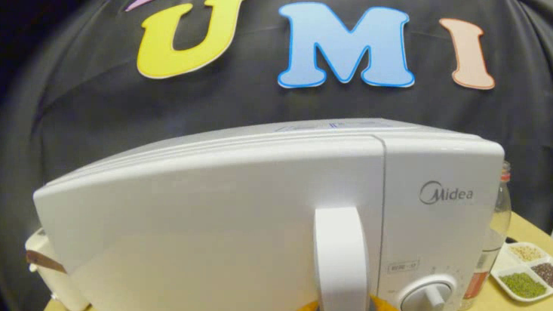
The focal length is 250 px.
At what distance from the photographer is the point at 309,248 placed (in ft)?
0.370

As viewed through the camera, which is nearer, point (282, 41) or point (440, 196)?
point (440, 196)

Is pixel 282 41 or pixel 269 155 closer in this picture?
pixel 269 155

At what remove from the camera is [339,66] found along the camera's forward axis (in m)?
0.619

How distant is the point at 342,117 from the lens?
2.103 ft

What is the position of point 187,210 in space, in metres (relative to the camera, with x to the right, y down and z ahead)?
(-0.049, 0.030, 0.121)

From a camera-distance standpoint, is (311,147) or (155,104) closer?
(311,147)

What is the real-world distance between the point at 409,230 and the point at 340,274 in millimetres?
49

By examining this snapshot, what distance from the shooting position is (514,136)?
52.6 cm

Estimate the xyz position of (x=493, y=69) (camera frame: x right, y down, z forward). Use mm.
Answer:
(688, -412, 539)

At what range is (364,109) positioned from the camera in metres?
0.633

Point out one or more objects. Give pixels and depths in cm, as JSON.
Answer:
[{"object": "microwave oven", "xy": [254, 229], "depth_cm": 11.6}, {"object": "vertical door handle", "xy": [340, 275], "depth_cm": 8.2}, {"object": "bottle", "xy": [492, 237], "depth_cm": 15.1}]

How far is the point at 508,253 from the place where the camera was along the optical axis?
23.3 cm

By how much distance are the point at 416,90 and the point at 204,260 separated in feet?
2.356

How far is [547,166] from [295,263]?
1.009 meters

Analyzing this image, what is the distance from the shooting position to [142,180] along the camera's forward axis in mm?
123

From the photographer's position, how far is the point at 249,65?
0.623 m

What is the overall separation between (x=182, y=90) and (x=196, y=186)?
60.6 centimetres
